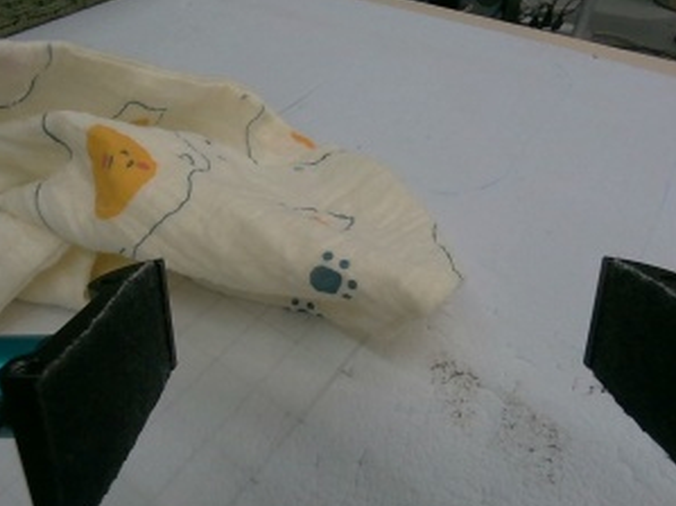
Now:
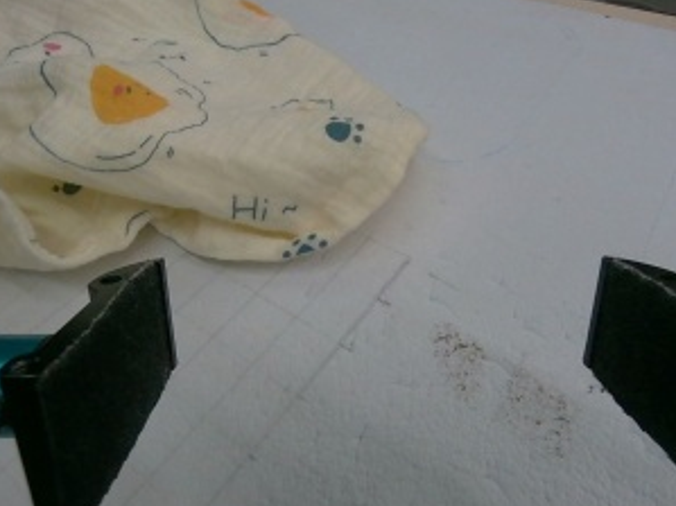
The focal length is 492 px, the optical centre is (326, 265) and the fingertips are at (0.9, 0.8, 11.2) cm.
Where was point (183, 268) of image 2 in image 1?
[185, 292]
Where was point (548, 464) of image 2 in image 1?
[540, 490]
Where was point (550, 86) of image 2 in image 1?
[541, 123]
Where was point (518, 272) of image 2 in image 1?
[512, 302]
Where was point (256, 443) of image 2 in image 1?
[258, 467]
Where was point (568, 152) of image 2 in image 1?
[559, 186]
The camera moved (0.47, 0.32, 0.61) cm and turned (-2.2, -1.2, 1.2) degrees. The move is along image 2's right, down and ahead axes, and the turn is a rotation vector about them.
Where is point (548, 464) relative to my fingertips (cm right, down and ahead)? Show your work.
Same point in image 1: (540, 490)
Lens distortion: small
Corrected for the turn = (540, 490) rotated by (2.2, 1.2, -1.2) degrees = (553, 465)
Shift in x = 553 − 548 = 5 px, too small to triangulate
Estimated depth ≈ 14.2 cm
Right of the camera = (x − centre x) × depth ÷ focal length = (548 − 326) × 14.2 ÷ 492 = 6.4 cm
Down from the camera = (y − centre y) × depth ÷ focal length = (464 − 265) × 14.2 ÷ 492 = 5.7 cm
From the fingertips = (right, down, depth) − fingertips = (6.4, 5.7, 14.2) − (0.9, 0.8, 11.2) = (5.5, 4.9, 3.0) cm
Would closing now pinch that exact spot? no
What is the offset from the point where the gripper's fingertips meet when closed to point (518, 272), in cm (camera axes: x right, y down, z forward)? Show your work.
Same point in image 1: (512, 302)
Lens distortion: small
Corrected for the turn = (512, 302) rotated by (2.2, 1.2, -1.2) degrees = (524, 279)
Shift in y = 279 − 272 = 7 px, too small to triangulate
Estimated depth ≈ 18.9 cm
Right of the camera = (x − centre x) × depth ÷ focal length = (518 − 326) × 18.9 ÷ 492 = 7.4 cm
Down from the camera = (y − centre y) × depth ÷ focal length = (272 − 265) × 18.9 ÷ 492 = 0.3 cm
From the fingertips = (right, down, depth) − fingertips = (7.4, 0.3, 18.9) − (0.9, 0.8, 11.2) = (6.5, -0.5, 7.7) cm
Would closing now pinch that exact spot? no
